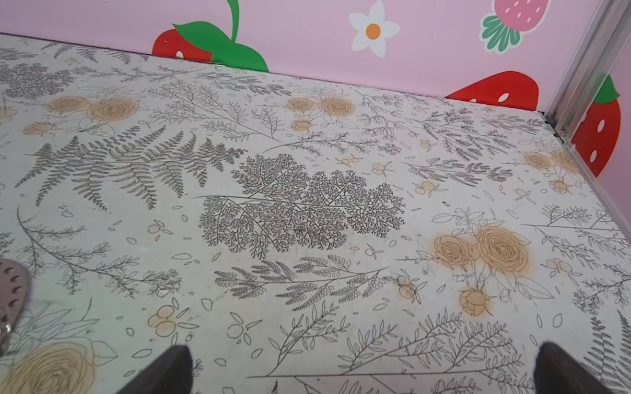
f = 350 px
(1) Judge whether the spot at (458, 345) lies more than 9 centimetres away from the camera. True or false?
Solution: true
(2) quick q: the spot at (433, 62) farther from cam than the spot at (84, 282)? True or false?
Solution: true
(3) Compute the depth of the spot at (142, 90) in camera coordinates.
Solution: Maybe 38.4 centimetres.
(4) Camera distance of the spot at (126, 223)?
Solution: The camera is 26.2 centimetres from the spot at (126, 223).
(5) How far into the scene is the spot at (433, 27), counting from the camera?
Solution: I'd say 40.7 centimetres.
(6) Are the camera and the spot at (431, 62) separated by more than 26 centimetres? True or false?
Solution: true
